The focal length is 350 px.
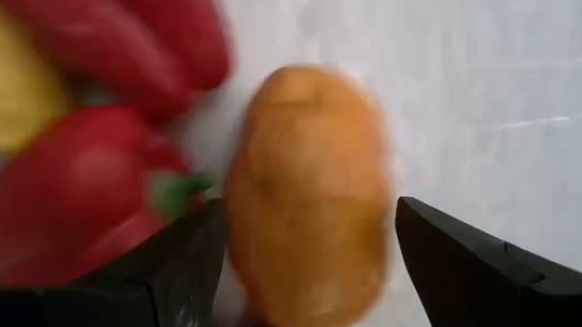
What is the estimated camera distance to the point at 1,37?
0.112m

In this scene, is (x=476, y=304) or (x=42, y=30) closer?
(x=476, y=304)

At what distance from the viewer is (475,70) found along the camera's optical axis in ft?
0.601

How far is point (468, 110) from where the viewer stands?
0.183m

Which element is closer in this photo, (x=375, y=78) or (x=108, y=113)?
(x=108, y=113)

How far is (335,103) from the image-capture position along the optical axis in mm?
122

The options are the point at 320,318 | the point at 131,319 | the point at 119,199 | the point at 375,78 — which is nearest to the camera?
the point at 131,319

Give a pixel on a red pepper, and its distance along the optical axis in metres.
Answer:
[74,201], 0.093 metres

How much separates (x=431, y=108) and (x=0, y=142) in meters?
0.184

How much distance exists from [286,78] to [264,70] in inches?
1.67

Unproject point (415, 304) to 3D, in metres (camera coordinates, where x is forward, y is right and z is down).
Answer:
(0.179, 0.062, 0.070)

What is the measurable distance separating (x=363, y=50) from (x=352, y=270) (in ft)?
0.354

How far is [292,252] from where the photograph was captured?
0.114 m

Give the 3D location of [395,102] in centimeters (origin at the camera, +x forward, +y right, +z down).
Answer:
(17.6, 5.1, -3.0)

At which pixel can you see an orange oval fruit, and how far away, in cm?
[306, 212], 11.1 cm

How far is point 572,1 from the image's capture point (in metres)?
0.192

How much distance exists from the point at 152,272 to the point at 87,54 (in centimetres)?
7.8

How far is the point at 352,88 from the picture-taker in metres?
0.130

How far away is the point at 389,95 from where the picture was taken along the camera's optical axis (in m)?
0.176
